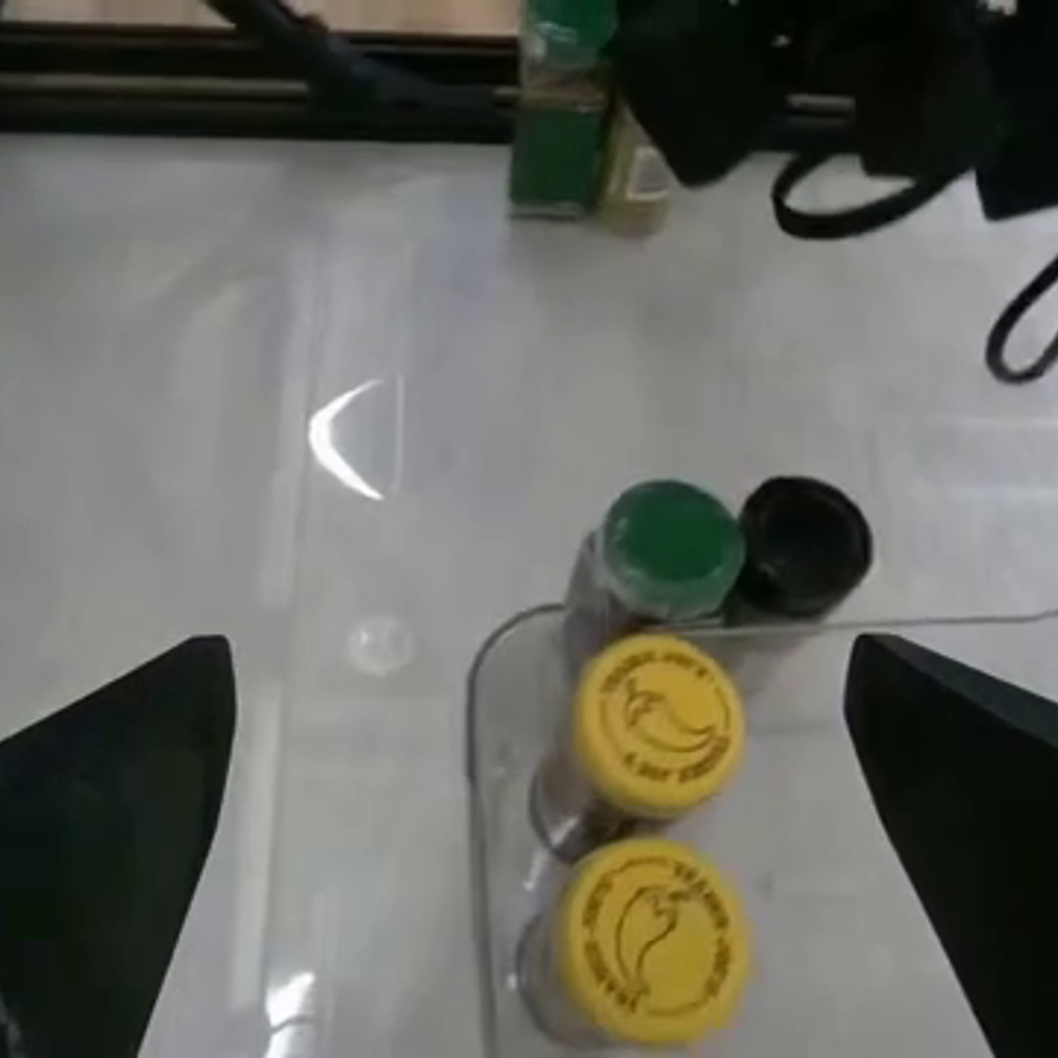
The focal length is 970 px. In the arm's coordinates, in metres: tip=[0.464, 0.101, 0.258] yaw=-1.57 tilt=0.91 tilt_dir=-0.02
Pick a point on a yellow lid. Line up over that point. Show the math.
Yellow lid: pixel (650, 921)
Where the gripper would land: (487, 982)
Error right in the image ≈ 0.037 m
Error up in the image ≈ 0.001 m
Image right, in the arm's axes = (cos(yaw), sin(yaw)) = (cos(-1.57), sin(-1.57)) = (0.001, -1.000)
Image up, in the arm's axes = (-sin(yaw), cos(yaw)) = (1.000, 0.001)
Move = error right * image right + error up * image up = 0.037 * (0.001, -1.000) + 0.001 * (1.000, 0.001) = (0.001, -0.037) m
New position = tip + move = (0.464, 0.101) + (0.001, -0.037) = (0.465, 0.064) m
Distance to move = sqrt(0.001^2 + (-0.037)^2) = 0.037 m
Lined up already (within 0.02 m)? 0.037 >= 0.02, so no
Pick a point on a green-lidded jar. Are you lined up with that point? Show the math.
Green-lidded jar: pixel (665, 548)
Where the gripper would land: (487, 982)
Error right in the image ≈ 0.052 m
Error up in the image ≈ 0.111 m
Image right, in the arm's axes = (cos(yaw), sin(yaw)) = (cos(-1.57), sin(-1.57)) = (0.001, -1.000)
Image up, in the arm's axes = (-sin(yaw), cos(yaw)) = (1.000, 0.001)
Move = error right * image right + error up * image up = 0.052 * (0.001, -1.000) + 0.111 * (1.000, 0.001) = (0.111, -0.052) m
New position = tip + move = (0.464, 0.101) + (0.111, -0.052) = (0.575, 0.049) m
Distance to move = sqrt(0.111^2 + (-0.052)^2) = 0.123 m
Lined up (within 0.02 m)? 0.123 >= 0.02, so no
